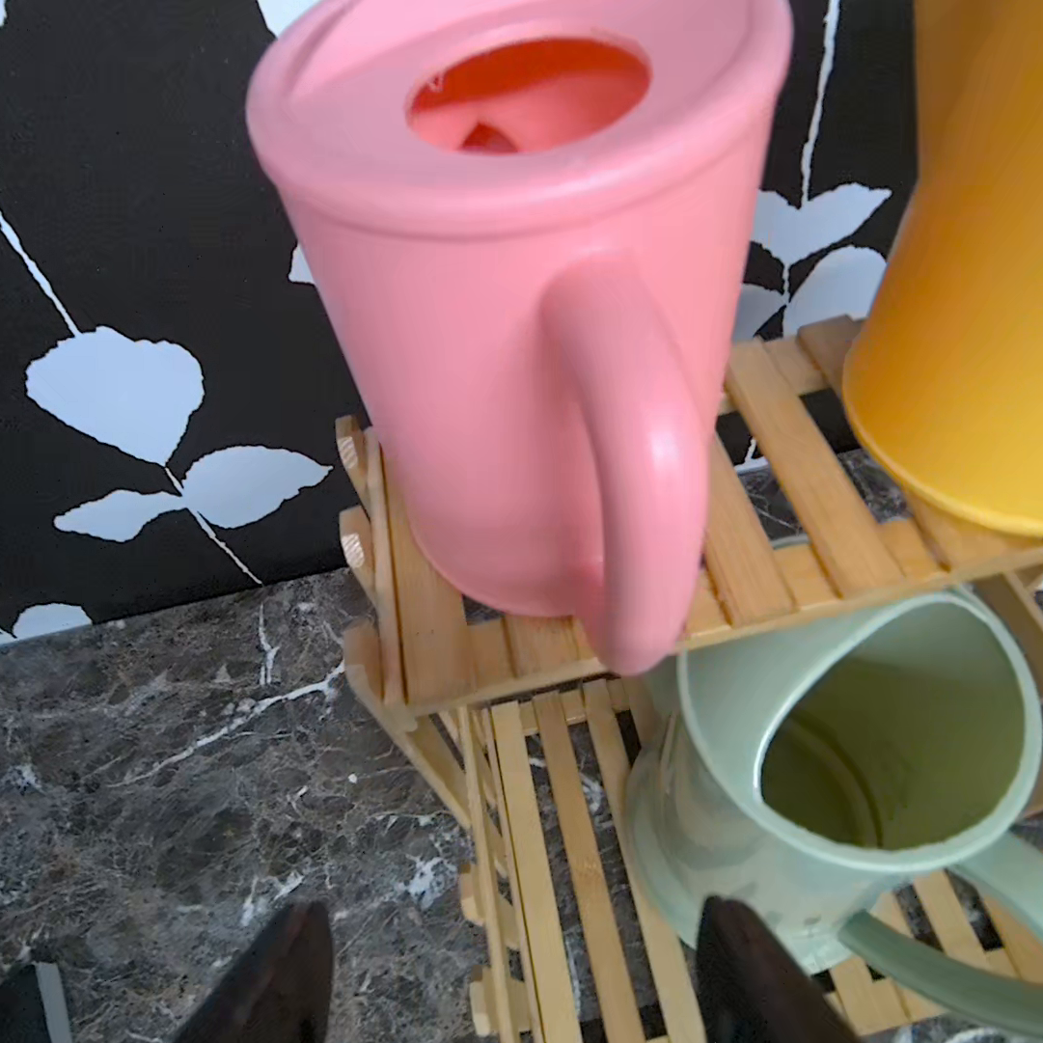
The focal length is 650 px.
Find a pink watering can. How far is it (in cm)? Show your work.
Pixel: (467, 106)
Edges: (310, 267), (726, 340)
Size in the image = sqrt((726 - 310)^2 + (340 - 267)^2) = 422 px
True size ≈ 7.7 cm
Distance from the camera = focal length * true size / size in the image = 650 * 7.7 / 422 = 11.9 cm
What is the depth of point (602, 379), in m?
0.095
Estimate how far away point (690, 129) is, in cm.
9.1
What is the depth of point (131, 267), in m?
0.346
